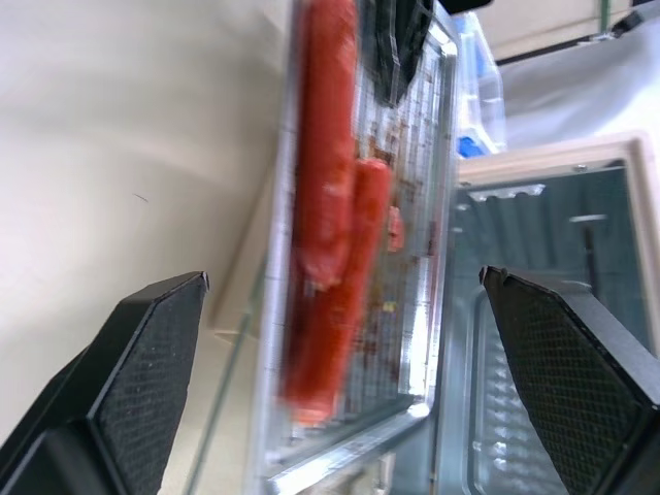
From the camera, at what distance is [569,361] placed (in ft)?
0.221

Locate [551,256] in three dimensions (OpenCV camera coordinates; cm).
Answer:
(21.1, 0.8, 37.5)

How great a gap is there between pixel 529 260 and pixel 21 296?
404mm

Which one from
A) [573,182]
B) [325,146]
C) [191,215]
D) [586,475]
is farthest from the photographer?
[573,182]

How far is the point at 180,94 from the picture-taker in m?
0.198

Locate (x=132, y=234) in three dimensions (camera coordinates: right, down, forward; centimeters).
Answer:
(-7.8, -0.5, 16.6)

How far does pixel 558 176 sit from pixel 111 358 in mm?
345

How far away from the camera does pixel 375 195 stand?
0.144 metres

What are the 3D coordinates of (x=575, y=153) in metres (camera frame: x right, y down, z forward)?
(0.190, -0.071, 0.304)

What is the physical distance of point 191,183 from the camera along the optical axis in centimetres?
19.6

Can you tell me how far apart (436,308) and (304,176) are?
0.139 m

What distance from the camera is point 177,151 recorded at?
0.630 feet

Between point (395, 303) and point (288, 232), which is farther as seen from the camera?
point (395, 303)

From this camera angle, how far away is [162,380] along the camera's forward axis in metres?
0.073

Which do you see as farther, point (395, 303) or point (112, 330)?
point (395, 303)

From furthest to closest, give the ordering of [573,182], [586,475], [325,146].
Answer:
1. [573,182]
2. [325,146]
3. [586,475]

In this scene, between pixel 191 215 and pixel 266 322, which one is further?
pixel 191 215

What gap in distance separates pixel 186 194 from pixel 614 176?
285 millimetres

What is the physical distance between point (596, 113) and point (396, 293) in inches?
34.89

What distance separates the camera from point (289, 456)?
0.448 ft

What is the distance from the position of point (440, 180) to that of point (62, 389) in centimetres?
21.7

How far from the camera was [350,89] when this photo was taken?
125 millimetres

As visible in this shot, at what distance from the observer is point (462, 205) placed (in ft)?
1.248
